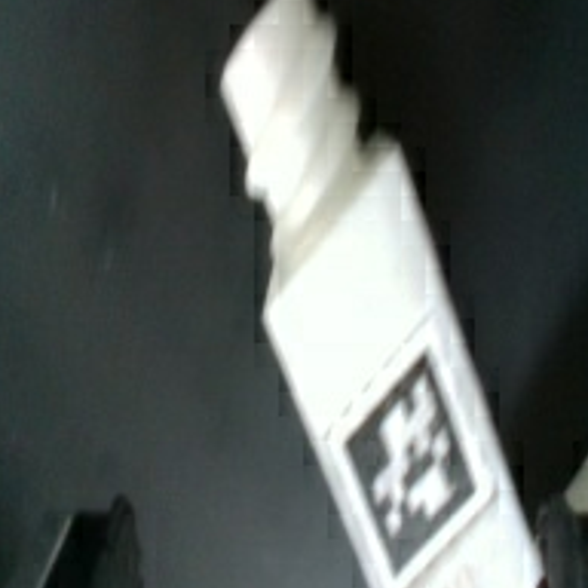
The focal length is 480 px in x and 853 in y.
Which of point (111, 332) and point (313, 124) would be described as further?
point (111, 332)

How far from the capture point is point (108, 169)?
0.121 m

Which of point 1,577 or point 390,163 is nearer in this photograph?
point 390,163

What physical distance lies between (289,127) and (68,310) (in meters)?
0.068

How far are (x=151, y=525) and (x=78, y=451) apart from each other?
0.022m

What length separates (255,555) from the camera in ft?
0.436

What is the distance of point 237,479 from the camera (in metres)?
0.130

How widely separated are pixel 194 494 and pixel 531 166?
9.9 centimetres

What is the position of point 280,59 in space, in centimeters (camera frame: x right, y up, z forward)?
(-0.3, 2.6, 9.4)

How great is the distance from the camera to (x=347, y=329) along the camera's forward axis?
0.094 metres

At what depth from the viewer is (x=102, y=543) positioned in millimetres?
75

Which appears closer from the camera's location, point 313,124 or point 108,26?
point 313,124

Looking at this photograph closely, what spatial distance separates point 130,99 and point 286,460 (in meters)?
0.065

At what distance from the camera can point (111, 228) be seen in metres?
0.123

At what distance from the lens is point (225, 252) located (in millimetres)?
123

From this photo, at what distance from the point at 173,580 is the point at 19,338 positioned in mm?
54

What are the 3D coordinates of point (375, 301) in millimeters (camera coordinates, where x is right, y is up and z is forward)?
(16, -1, 93)

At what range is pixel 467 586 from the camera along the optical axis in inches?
3.92

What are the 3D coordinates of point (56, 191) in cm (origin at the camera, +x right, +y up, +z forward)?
(-5.9, 1.4, 12.2)

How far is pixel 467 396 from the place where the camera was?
9.5cm

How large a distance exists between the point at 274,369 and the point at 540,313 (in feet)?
0.225
